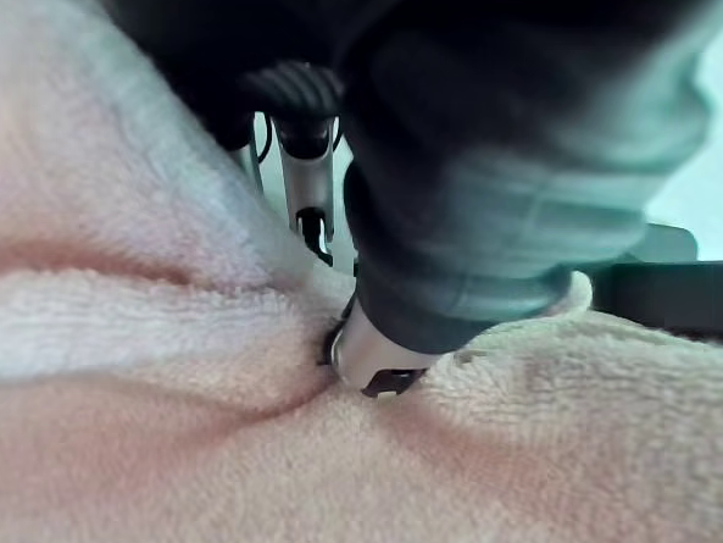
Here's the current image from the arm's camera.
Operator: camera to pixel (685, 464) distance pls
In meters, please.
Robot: The estimated depth of pixel (685, 464) from the camera is 0.094 m.
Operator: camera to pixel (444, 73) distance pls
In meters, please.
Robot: The estimated depth of pixel (444, 73) from the camera is 0.049 m.
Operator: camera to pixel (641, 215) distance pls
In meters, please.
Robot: The estimated depth of pixel (641, 215) from the camera is 0.062 m.
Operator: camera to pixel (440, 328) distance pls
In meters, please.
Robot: The estimated depth of pixel (440, 328) from the camera is 0.077 m.
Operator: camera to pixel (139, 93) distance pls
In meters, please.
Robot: The estimated depth of pixel (139, 93) from the camera is 0.088 m.
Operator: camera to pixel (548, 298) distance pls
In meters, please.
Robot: The estimated depth of pixel (548, 298) from the camera is 0.070 m.
